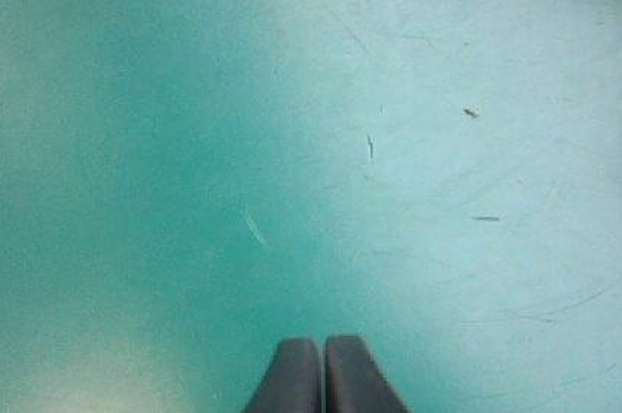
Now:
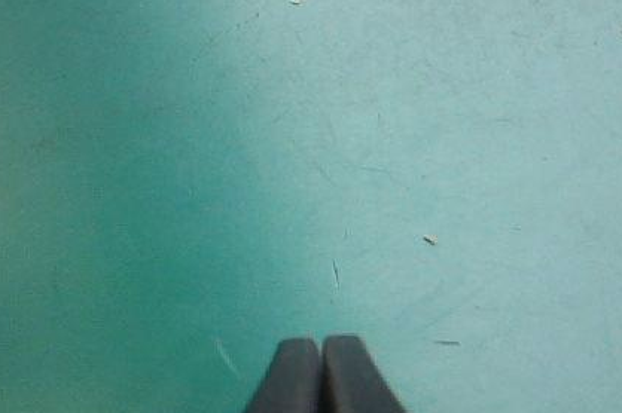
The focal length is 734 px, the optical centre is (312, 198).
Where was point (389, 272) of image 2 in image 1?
[427, 146]
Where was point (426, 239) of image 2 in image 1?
[467, 111]
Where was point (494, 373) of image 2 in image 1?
[535, 249]
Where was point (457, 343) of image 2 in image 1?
[497, 219]
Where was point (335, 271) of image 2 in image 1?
[370, 144]
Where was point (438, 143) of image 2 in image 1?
[483, 7]
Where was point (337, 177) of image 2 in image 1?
[372, 45]
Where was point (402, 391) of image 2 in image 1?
[438, 266]
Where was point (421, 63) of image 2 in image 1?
out of view
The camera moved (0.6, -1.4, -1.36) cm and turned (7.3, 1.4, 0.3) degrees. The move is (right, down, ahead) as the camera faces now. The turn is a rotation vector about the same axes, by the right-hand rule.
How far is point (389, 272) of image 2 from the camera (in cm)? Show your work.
Match in image 1: (427, 146)
Lens distortion: small
With the camera's turn undone = (427, 146) rotated by (-7.3, -1.4, -0.3) degrees = (409, 239)
Disparity in y = 239 - 272 = -33 px
Pixels from centre = 239 - 198 = 41 px
Depth = (focal length * move down - pixels from centre * move ahead) / disparity = (734 * (-1.4) - 41 * (-1.36)) / (-33) = (-1027.6 - (-55.76)) / (-33) = -971.84 / (-33) = 29.4 cm
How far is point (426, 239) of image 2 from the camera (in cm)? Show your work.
Match in image 1: (467, 111)
Lens distortion: small
With the camera's turn undone = (467, 111) rotated by (-7.3, -1.4, -0.3) degrees = (447, 204)
Disparity in y = 204 - 239 = -35 px
Pixels from centre = 204 - 198 = 6 px
Depth = (focal length * move down - pixels from centre * move ahead) / disparity = (734 * (-1.4) - 6 * (-1.36)) / (-35) = (-1027.6 - (-8.16)) / (-35) = -1019.44 / (-35) = 29.1 cm
